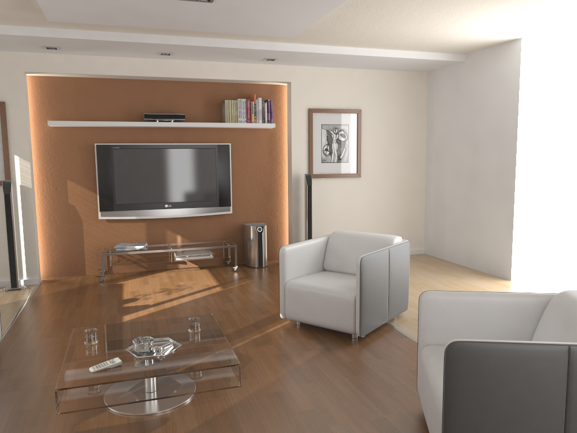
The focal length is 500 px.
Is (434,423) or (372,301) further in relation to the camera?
(372,301)

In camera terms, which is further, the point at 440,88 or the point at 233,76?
the point at 440,88

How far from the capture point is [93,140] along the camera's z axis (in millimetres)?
5840

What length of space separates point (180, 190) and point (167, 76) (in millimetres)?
1345

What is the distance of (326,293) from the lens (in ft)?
12.5

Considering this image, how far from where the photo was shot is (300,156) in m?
6.39

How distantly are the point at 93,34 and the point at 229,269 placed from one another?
302 cm

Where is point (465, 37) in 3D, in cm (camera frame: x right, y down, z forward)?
(183, -185, 517)

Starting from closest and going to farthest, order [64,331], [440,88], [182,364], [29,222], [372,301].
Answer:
[182,364]
[372,301]
[64,331]
[29,222]
[440,88]

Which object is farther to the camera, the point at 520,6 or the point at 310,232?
the point at 310,232

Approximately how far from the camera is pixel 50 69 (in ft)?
17.7

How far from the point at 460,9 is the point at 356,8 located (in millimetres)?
881

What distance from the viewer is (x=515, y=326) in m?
2.62

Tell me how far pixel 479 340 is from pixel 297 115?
15.5 ft

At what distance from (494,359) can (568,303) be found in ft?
2.33

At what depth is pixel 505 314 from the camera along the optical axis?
261 cm

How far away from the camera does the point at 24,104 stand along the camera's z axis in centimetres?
536

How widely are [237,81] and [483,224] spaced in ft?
11.2

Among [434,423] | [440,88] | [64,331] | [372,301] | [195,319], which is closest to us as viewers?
[434,423]

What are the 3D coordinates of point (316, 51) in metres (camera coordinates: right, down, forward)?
(0.31, -1.80, 5.47)

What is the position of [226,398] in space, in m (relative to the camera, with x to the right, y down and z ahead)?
(-0.36, 1.05, 2.88)

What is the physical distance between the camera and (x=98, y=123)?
18.6 ft

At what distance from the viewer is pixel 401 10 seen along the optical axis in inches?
165
